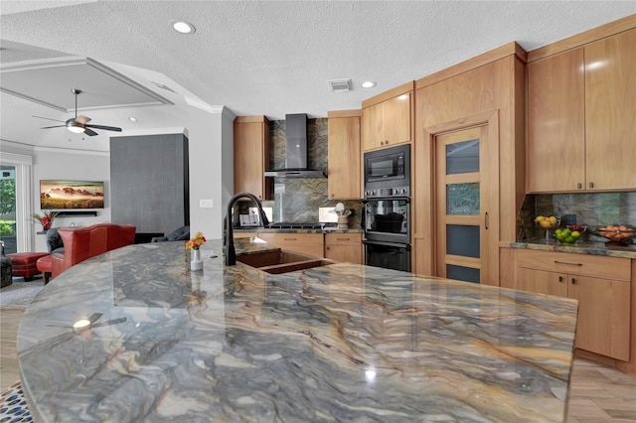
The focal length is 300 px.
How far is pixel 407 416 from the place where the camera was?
17.2 inches

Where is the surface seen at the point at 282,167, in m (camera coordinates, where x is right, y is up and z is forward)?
(-0.55, 0.68, 4.59)

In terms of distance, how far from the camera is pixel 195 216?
13.6 feet

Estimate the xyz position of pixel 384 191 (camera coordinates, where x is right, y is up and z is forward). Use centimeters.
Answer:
(76, 24, 343)

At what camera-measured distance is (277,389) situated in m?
0.50

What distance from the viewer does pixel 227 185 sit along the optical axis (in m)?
4.20

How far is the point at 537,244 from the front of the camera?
2.29m

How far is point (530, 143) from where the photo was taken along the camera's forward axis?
2533 mm

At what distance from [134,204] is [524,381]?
7.45 meters

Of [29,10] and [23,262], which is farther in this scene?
[23,262]

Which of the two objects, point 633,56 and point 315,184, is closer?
point 633,56

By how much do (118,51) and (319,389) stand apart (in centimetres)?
323

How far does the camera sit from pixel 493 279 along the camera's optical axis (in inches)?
100

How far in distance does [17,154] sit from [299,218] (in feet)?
22.0

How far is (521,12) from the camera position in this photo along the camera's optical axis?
2045mm

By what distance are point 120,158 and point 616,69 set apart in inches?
313

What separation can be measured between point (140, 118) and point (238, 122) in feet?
9.11

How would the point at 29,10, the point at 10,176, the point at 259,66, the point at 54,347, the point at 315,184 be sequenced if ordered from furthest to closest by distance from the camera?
the point at 10,176 > the point at 315,184 > the point at 259,66 > the point at 29,10 > the point at 54,347

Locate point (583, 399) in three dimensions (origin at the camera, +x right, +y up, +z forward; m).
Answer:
(1.58, -1.12, 1.76)

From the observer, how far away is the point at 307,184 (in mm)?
4551

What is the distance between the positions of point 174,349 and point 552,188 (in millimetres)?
2888

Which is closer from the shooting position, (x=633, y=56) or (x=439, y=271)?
(x=633, y=56)

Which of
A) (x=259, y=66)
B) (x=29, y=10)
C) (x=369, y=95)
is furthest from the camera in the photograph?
(x=369, y=95)
